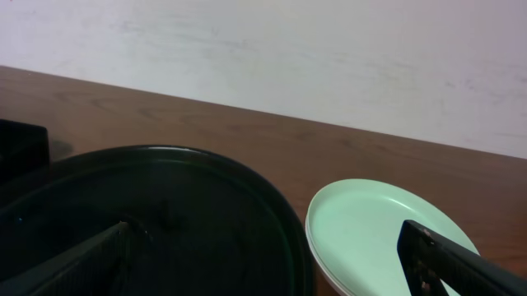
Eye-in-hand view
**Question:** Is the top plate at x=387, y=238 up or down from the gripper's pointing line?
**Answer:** Down

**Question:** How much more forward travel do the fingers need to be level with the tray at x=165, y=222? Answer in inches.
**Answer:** Around 6.7 inches

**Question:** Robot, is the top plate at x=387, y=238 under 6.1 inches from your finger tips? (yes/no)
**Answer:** No

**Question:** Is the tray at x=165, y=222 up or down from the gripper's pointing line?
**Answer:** Down

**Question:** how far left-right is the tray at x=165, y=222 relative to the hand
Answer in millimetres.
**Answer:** Left by 112 millimetres

